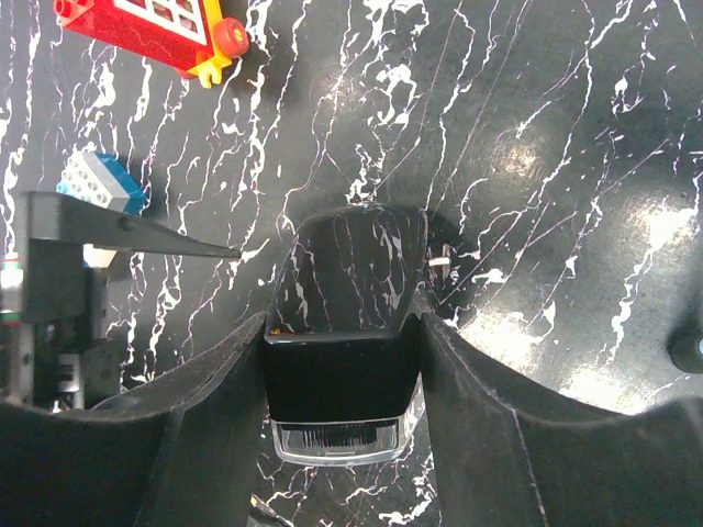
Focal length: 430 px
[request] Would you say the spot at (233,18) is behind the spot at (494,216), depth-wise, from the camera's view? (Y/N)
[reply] Y
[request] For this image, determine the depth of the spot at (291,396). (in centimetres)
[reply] 13.3 centimetres
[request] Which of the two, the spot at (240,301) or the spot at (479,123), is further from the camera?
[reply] the spot at (240,301)
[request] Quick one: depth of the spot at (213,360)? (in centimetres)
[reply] 9.9 centimetres
